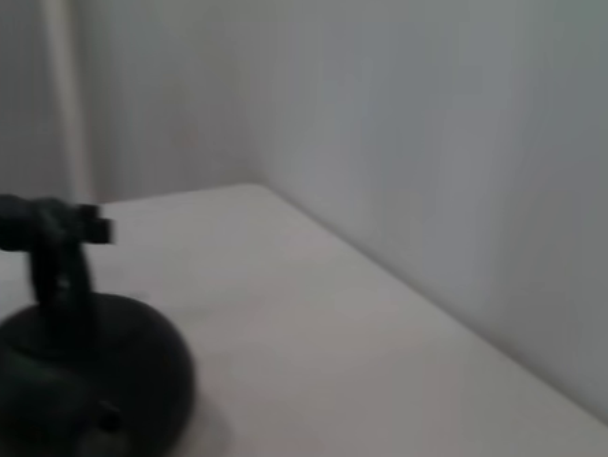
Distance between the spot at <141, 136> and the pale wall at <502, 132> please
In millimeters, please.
It comes to 776 millimeters.
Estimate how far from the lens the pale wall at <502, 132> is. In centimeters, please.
That's 57.1 centimeters.
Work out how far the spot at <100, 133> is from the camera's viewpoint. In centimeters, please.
Around 141.8 centimeters.
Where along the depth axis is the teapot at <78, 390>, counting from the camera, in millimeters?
That's 434 millimeters.
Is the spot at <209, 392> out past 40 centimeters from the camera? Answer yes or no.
Yes
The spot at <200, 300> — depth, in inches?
27.1 inches, roughly.
